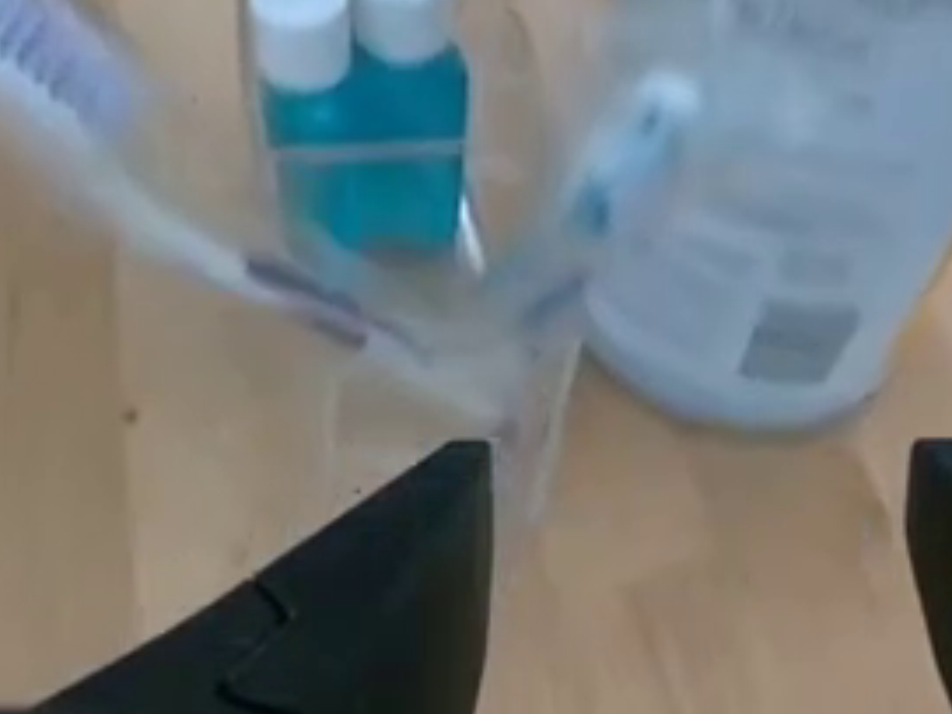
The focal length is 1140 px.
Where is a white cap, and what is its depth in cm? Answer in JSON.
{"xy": [299, 1], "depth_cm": 25.5}
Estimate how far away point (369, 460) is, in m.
0.29
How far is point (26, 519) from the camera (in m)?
0.26
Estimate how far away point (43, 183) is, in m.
0.33
